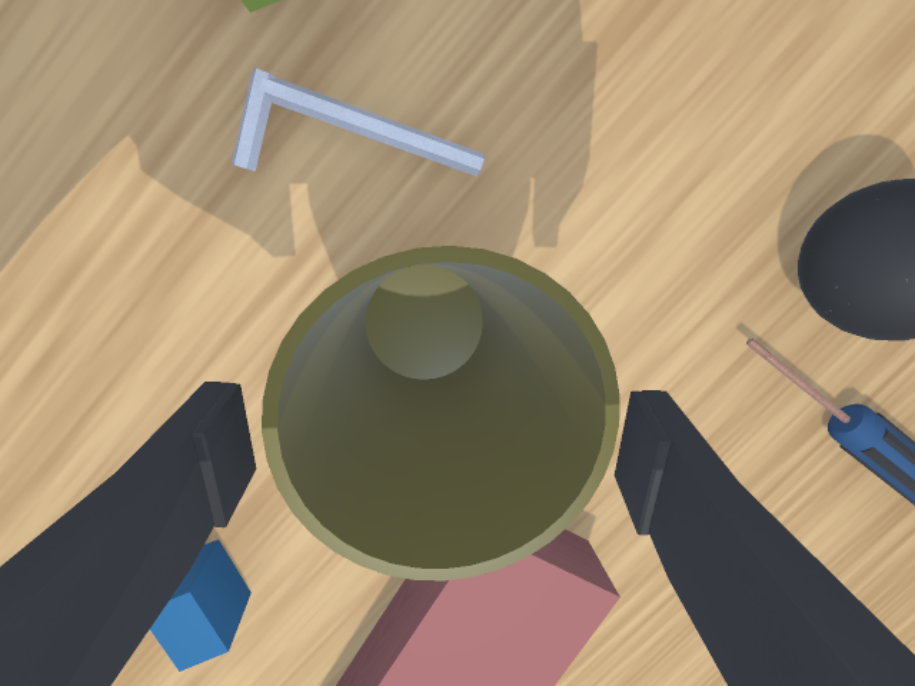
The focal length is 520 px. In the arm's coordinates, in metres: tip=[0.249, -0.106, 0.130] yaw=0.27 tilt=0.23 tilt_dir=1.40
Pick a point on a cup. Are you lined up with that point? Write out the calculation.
Cup: at (441, 413)
Where the gripper would land: (420, 335)
Gap right in the image ≈ 0.006 m
Gap up in the image ≈ -0.021 m
Image right, in the arm's axes = (cos(yaw), sin(yaw)) = (cos(0.27), sin(0.27)) = (0.964, 0.267)
Image up, in the arm's axes = (-sin(yaw), cos(yaw)) = (-0.267, 0.964)
Move = gap right × image right + gap up × image up = 0.006 × (0.964, 0.267) + (-0.021) × (-0.267, 0.964) = (0.011, -0.019) m
Goal = tip + move = (0.249, -0.106) + (0.011, -0.019) = (0.260, -0.125) m
Distance to move = √(0.011² + (-0.019)²) = 0.022 m
Lined up (within 0.02 m)? 0.022 ≥ 0.02, so no
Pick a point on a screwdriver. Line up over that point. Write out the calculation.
Screwdriver: at (862, 435)
Where the gripper would land: (420, 335)
Gap right in the image ≈ 0.181 m
Gap up in the image ≈ -0.040 m
Image right, in the arm's axes = (cos(yaw), sin(yaw)) = (cos(0.27), sin(0.27)) = (0.964, 0.267)
Image up, in the arm's axes = (-sin(yaw), cos(yaw)) = (-0.267, 0.964)
Move = gap right × image right + gap up × image up = 0.181 × (0.964, 0.267) + (-0.040) × (-0.267, 0.964) = (0.185, 0.010) m
Goal = tip + move = (0.249, -0.106) + (0.185, 0.010) = (0.434, -0.096) m
Distance to move = √(0.185² + 0.010²) = 0.185 m
Lined up before moving (within 0.02 m)? 0.185 ≥ 0.02, so no
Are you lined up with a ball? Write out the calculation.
Ball: at (864, 262)
Where the gripper would land: (420, 335)
Gap right in the image ≈ 0.142 m
Gap up in the image ≈ 0.033 m
Image right, in the arm's axes = (cos(yaw), sin(yaw)) = (cos(0.27), sin(0.27)) = (0.964, 0.267)
Image up, in the arm's axes = (-sin(yaw), cos(yaw)) = (-0.267, 0.964)
Move = gap right × image right + gap up × image up = 0.142 × (0.964, 0.267) + 0.033 × (-0.267, 0.964) = (0.128, 0.070) m
Goal = tip + move = (0.249, -0.106) + (0.128, 0.070) = (0.377, -0.036) m
Distance to move = √(0.128² + 0.070²) = 0.146 m
Lined up (within 0.02 m)? 0.146 ≥ 0.02, so no
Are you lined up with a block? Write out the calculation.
Block: at (491, 623)
Where the gripper would land: (420, 335)
Gap right in the image ≈ 0.026 m
Gap up in the image ≈ -0.106 m
Image right, in the arm's axes = (cos(yaw), sin(yaw)) = (cos(0.27), sin(0.27)) = (0.964, 0.267)
Image up, in the arm's axes = (-sin(yaw), cos(yaw)) = (-0.267, 0.964)
Move = gap right × image right + gap up × image up = 0.026 × (0.964, 0.267) + (-0.106) × (-0.267, 0.964) = (0.053, -0.095) m
Goal = tip + move = (0.249, -0.106) + (0.053, -0.095) = (0.302, -0.201) m
Distance to move = √(0.053² + (-0.095)²) = 0.109 m
Lined up (within 0.02 m)? 0.109 ≥ 0.02, so no
